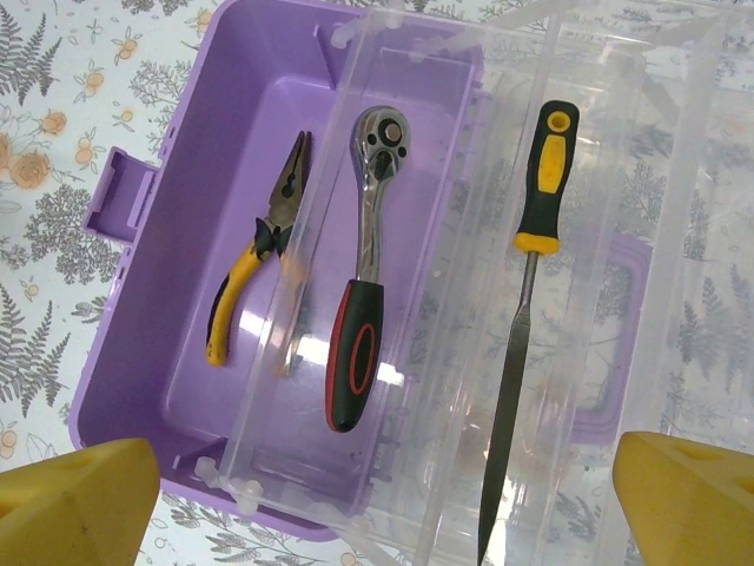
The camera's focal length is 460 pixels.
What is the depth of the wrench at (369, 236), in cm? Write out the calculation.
Actual size ≈ 14.7 cm
Edge pixels: (349, 429), (384, 106)
Size in pixels = √((384 - 349)² + (429 - 106)²) = 325 px
Distance from the camera = focal length × actual size / size in pixels = 460 × 14.7 / 325 = 20.8 cm
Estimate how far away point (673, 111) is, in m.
0.296
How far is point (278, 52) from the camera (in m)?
0.296
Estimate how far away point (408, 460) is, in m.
0.272
